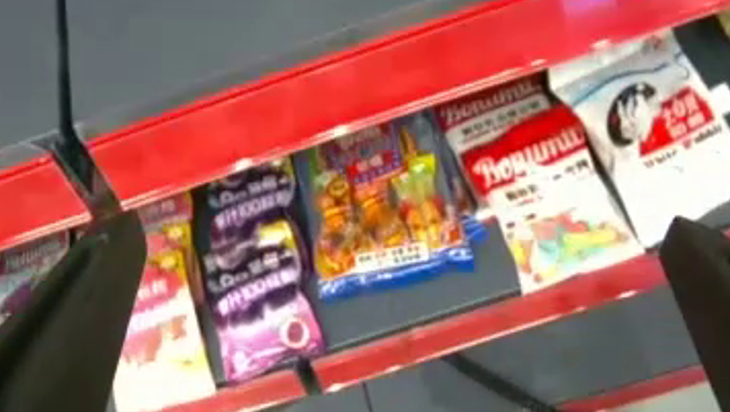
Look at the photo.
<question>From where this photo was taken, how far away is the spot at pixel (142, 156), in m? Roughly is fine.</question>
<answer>0.33</answer>
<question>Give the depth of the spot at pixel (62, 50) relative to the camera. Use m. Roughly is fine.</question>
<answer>0.36</answer>
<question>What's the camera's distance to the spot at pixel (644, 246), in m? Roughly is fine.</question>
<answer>0.67</answer>
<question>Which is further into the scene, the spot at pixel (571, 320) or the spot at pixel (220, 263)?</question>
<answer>spot at pixel (571, 320)</answer>
